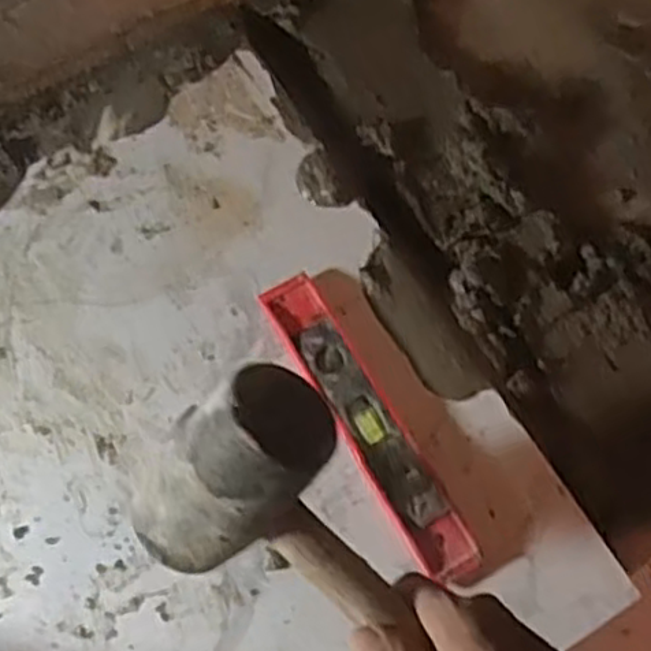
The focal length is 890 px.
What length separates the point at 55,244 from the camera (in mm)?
631

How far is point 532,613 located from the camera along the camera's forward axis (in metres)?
0.551

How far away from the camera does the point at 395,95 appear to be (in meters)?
0.674

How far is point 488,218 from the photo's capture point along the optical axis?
65.2cm

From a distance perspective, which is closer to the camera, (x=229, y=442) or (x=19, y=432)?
(x=229, y=442)

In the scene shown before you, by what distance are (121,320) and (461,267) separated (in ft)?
0.792

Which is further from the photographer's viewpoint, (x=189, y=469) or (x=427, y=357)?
(x=427, y=357)

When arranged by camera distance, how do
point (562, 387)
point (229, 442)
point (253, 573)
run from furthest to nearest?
point (562, 387), point (253, 573), point (229, 442)

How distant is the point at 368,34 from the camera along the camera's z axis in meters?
0.697

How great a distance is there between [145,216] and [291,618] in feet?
0.969

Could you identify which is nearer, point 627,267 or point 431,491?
point 431,491

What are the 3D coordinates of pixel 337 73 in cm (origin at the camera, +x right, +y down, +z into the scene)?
(0.9, -19.3, 68.6)

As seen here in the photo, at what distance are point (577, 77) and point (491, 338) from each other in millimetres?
235

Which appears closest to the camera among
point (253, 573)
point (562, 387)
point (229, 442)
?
point (229, 442)

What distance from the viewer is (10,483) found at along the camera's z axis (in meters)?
0.571

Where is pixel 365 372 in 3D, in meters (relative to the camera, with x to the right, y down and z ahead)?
(0.027, 0.031, 0.585)

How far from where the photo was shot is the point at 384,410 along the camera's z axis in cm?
57.8

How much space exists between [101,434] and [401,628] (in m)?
0.248

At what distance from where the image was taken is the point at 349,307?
0.612 metres

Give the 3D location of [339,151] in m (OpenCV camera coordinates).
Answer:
(0.011, -0.129, 0.660)

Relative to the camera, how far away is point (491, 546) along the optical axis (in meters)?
0.560

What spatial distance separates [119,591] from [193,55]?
0.397 meters

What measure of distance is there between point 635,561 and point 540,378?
137mm
